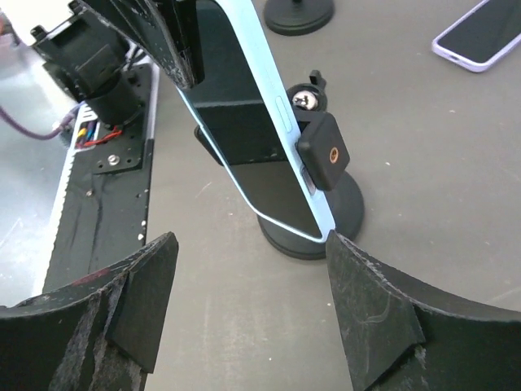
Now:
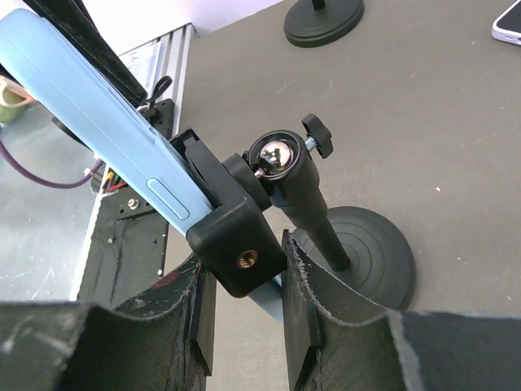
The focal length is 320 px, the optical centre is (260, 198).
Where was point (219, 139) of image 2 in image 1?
hidden
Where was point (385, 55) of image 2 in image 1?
[351, 53]
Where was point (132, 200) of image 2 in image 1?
[112, 156]
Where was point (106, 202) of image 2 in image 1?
[80, 157]
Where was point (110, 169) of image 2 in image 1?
[83, 125]
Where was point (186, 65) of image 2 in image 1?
hidden
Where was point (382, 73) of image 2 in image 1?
[348, 67]
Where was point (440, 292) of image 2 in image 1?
[386, 238]
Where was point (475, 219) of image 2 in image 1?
[413, 187]
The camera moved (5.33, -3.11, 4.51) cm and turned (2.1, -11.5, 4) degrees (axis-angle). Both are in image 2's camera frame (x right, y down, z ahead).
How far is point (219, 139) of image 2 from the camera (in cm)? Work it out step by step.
Same point in image 1: hidden, so can't triangulate
Depth ≈ 41.8 cm
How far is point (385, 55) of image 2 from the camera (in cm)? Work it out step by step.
Same point in image 1: (351, 53)
Lens distortion: small
With the camera's turn undone = (351, 53) rotated by (-2.1, 11.5, -4) degrees = (412, 48)
Shift in x = 412 - 385 = 27 px
Pixels from centre = 412 - 260 = 152 px
Depth = (focal length × move right - pixels from centre × move ahead) / shift = (320 × 5.33 - 152 × 4.51) / 27 = (1705.6 - 685.52) / 27 = 1020.08 / 27 = 37.8 cm
